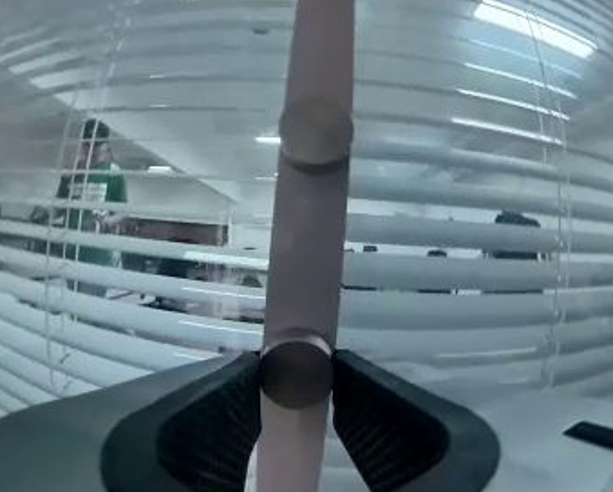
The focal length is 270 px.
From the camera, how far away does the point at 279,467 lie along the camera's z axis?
0.114 m

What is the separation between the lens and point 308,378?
0.105 m

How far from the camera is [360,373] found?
9.3 centimetres

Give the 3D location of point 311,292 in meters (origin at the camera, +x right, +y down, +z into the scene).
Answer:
(0.002, 0.019, 0.114)

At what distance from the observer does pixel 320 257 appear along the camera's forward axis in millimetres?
115

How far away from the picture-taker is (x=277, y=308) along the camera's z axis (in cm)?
11.3

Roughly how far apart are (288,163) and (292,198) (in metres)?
0.015

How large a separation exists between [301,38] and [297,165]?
68mm

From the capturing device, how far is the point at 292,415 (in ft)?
0.367

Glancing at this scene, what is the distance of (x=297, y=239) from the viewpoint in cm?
11.7

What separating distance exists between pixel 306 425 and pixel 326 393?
0.024 m

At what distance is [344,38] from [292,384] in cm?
15.9

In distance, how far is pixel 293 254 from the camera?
0.372 feet

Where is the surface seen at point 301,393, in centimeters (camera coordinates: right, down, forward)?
(-0.2, 6.0, 10.4)

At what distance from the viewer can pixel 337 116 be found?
0.347 feet

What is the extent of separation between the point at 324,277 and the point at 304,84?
0.283 feet

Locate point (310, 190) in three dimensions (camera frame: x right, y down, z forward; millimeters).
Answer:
(2, -24, 116)
